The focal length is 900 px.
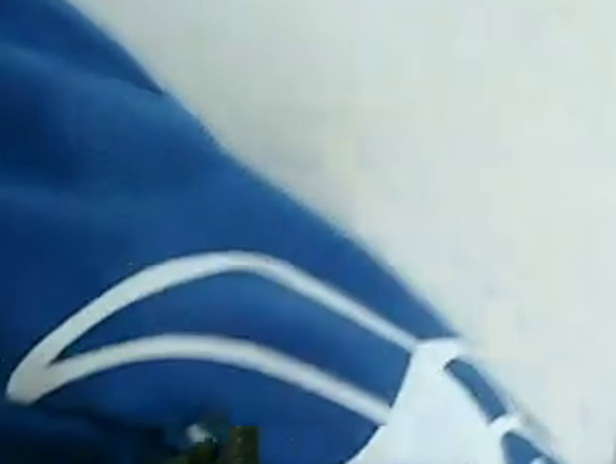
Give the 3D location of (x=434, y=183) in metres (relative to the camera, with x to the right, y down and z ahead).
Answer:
(0.028, -0.010, 0.199)

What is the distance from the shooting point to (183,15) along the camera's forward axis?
0.196 m

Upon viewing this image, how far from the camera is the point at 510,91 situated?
203 millimetres

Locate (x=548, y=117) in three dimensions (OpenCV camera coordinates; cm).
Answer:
(5.3, -2.5, 20.4)

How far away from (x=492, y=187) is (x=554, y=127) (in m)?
0.019

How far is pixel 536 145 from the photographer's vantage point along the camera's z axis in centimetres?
20.3

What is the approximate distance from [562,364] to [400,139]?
0.062 meters

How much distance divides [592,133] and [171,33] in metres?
0.094

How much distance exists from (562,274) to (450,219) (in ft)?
0.092

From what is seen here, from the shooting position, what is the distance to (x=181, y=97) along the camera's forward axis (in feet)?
0.637

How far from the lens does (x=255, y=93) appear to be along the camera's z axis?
0.643 feet

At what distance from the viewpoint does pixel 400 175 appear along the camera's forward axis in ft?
0.651

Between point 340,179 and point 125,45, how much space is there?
5.2 centimetres

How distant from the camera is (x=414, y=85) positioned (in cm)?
20.0

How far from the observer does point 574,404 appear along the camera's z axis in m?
0.199

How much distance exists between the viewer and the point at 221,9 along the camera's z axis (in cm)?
19.7

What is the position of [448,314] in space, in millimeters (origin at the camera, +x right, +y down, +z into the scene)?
(31, 18, 197)
